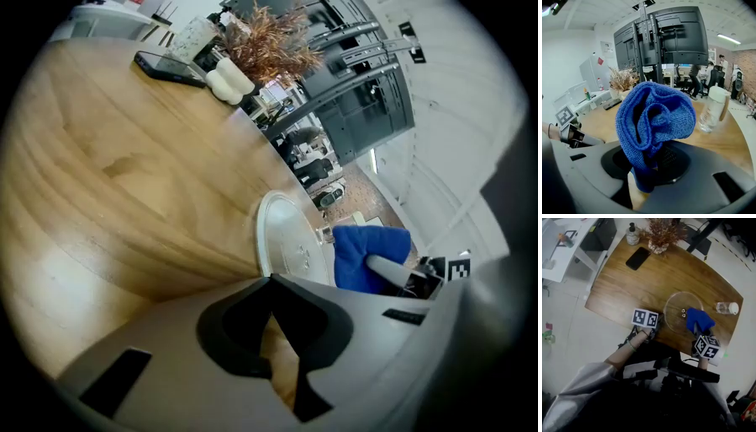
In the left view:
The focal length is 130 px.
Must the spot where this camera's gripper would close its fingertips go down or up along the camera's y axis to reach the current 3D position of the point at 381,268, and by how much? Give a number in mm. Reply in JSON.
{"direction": "down", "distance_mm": 29}

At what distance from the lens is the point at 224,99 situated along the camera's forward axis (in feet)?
0.723

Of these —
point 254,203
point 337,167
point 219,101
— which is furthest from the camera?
point 337,167

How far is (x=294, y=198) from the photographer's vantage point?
1.122 feet

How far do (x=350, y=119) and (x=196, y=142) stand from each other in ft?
2.581

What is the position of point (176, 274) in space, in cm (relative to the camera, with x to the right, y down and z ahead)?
(-5.6, 3.6, 6.1)

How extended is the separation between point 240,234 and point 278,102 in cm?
255.6

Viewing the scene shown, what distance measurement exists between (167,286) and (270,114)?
2633 mm

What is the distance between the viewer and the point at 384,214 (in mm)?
2791

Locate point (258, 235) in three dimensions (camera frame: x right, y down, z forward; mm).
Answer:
(-13, 24, 140)

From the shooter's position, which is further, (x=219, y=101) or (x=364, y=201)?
(x=364, y=201)

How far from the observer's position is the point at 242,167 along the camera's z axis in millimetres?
178

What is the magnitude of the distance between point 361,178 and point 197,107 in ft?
15.104

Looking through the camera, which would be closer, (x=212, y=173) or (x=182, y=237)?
(x=182, y=237)

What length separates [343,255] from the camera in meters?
0.183

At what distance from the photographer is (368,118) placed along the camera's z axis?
50.8cm

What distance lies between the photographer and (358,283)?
0.164m

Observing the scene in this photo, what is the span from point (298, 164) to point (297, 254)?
7.942 ft

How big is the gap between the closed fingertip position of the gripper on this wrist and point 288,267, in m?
0.059

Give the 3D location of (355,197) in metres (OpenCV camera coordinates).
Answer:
(2.555, -0.495, 3.390)

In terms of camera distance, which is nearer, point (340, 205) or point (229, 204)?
point (229, 204)

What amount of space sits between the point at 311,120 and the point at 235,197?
3.789 metres

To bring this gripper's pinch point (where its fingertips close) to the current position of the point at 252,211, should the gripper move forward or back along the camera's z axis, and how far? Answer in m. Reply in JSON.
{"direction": "forward", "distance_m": 0.044}

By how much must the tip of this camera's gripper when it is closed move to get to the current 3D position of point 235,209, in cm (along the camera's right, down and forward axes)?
(-4.5, -5.8, 1.9)

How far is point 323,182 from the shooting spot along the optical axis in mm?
3871

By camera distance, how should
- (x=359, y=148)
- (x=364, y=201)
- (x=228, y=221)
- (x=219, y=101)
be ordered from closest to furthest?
(x=228, y=221) < (x=219, y=101) < (x=359, y=148) < (x=364, y=201)

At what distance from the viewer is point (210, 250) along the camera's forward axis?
0.088m
